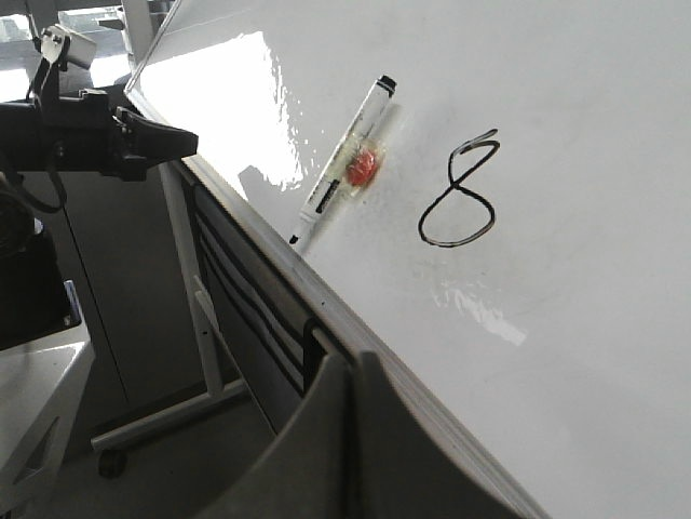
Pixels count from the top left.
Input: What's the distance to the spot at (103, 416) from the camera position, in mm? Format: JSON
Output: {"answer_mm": 1310}
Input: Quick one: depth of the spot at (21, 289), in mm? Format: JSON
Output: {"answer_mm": 480}
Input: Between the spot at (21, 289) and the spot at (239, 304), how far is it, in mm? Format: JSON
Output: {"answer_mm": 309}
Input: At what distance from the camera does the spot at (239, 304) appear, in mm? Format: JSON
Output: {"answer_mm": 752}
